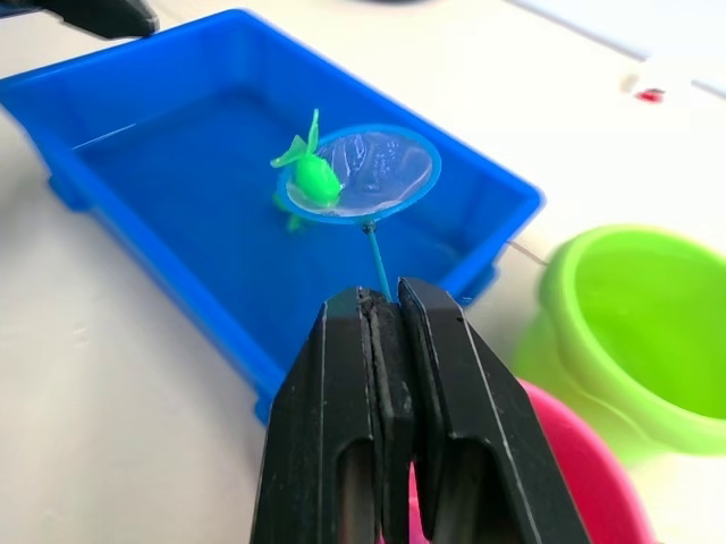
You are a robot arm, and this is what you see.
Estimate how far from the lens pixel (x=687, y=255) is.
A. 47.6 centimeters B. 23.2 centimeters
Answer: B.
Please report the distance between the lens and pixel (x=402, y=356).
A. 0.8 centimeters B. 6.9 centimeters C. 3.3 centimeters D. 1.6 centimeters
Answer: B.
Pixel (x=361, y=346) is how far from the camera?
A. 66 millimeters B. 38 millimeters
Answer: A.
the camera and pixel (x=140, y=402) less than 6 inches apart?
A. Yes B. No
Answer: B.
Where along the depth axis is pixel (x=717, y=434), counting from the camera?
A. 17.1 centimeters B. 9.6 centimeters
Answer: A.
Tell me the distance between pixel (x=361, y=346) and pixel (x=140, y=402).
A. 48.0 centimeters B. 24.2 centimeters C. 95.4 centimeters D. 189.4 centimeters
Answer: B.
